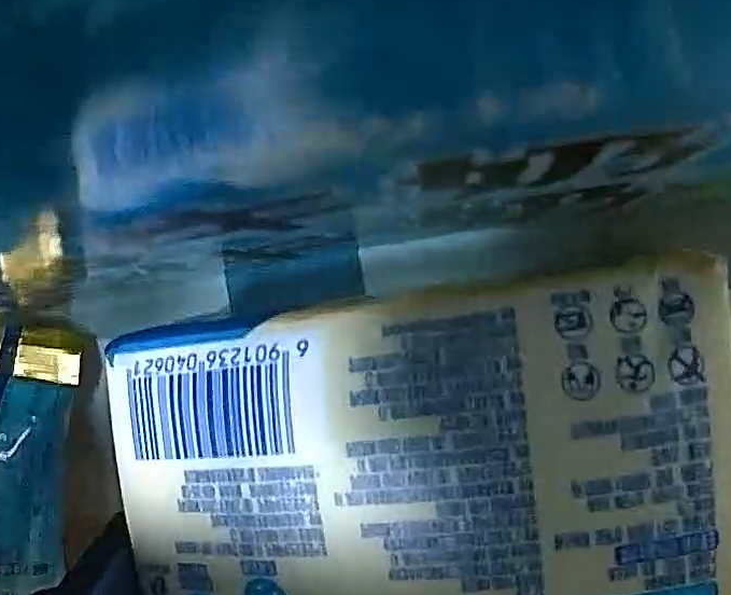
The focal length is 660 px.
**Question:** For the surface at (538, 447) and the surface at (16, 400), whose distance to the camera is larger?
**Answer:** the surface at (16, 400)

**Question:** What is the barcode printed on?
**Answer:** The barcode is on the pale yellow package.

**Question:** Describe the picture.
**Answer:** A pale yellow package with an upside-down barcode and small blue print sits in front of blurry blue packaging, with a shiny gold and teal item at the left edge.

**Question:** Pick the nearer of the point seen at (10, 459) and the surface at (293, 496).
**Answer:** the surface at (293, 496)

**Question:** the depth at the pale yellow tissue pack seen at (430, 471)? Report lengths in centimeters.
**Answer:** 8.2 centimetres

